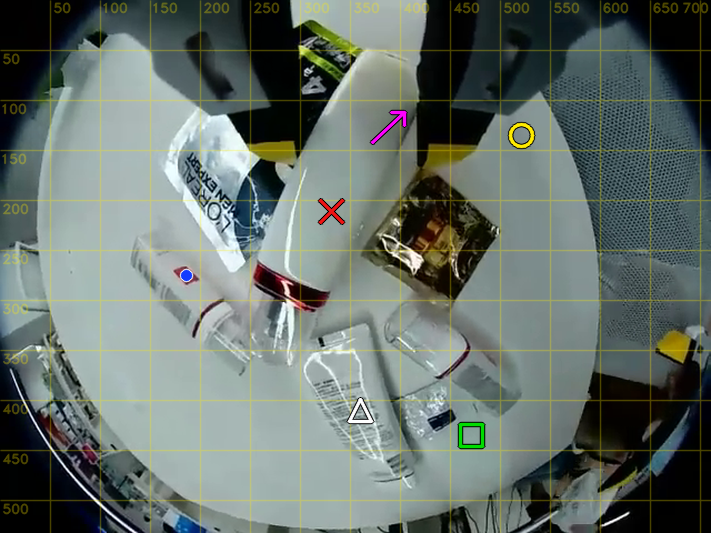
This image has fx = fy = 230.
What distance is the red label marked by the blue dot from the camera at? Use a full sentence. The z-distance from the camera to the red label marked by the blue dot is 12.5 cm.
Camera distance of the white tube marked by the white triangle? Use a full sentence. The camera's distance to the white tube marked by the white triangle comes out to 13.7 cm.
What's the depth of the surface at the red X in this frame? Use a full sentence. Along the camera's viewing axis, the surface at the red X is 9.5 cm out.
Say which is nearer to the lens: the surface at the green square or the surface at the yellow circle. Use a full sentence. For the surface at the green square versus the surface at the yellow circle, closer to the camera is the surface at the yellow circle.
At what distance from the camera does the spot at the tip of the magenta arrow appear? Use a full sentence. The spot at the tip of the magenta arrow lies at roughly 8.6 cm from the camera.
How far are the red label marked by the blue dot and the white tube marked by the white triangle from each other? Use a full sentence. Measured in 3D, the distance from the red label marked by the blue dot to the white tube marked by the white triangle is 14.7 cm.
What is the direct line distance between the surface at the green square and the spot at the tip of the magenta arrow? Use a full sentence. Measured in 3D, the distance from the surface at the green square to the spot at the tip of the magenta arrow is 26.3 cm.
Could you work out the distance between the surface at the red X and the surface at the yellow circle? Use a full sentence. Measured in 3D, the distance from the surface at the red X to the surface at the yellow circle is 14.5 cm.
